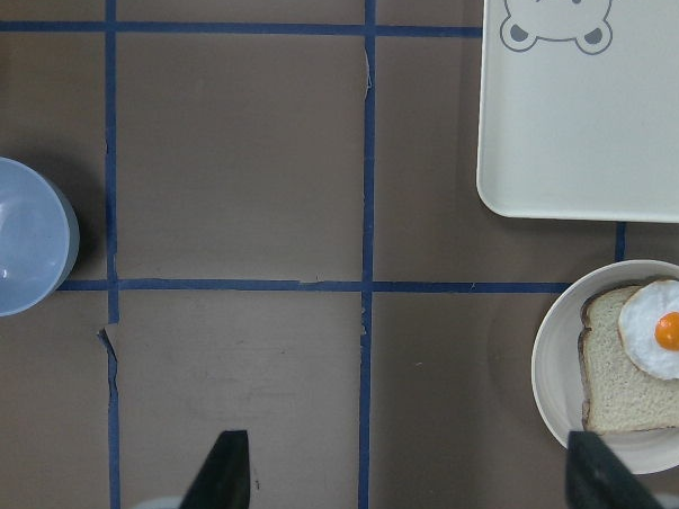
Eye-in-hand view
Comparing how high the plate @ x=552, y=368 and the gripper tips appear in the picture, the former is higher.
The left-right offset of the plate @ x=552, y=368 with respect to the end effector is 16.3 cm to the right.
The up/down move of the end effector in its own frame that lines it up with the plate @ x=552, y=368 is 8.6 cm down.
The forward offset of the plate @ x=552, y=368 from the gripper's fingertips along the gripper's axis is 32.7 cm.
